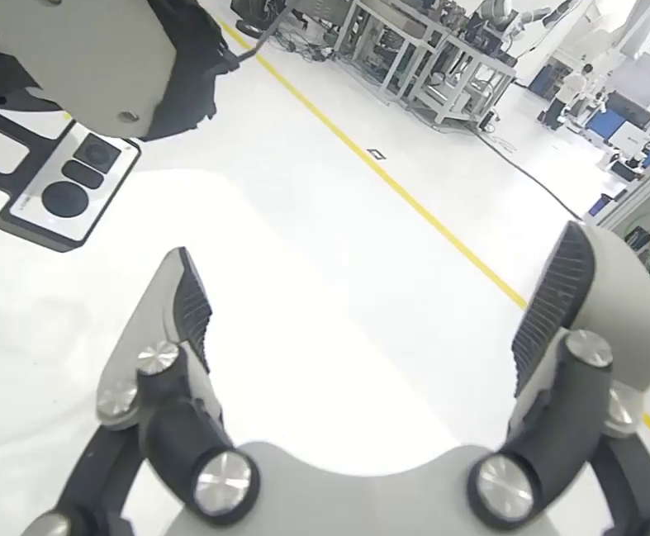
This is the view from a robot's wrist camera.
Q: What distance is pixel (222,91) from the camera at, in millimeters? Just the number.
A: 2297
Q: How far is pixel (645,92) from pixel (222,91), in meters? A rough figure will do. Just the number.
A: 6.08
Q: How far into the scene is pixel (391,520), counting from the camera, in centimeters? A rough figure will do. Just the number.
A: 6
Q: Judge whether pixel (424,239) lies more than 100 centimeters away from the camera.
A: yes
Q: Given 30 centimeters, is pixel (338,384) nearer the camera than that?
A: no
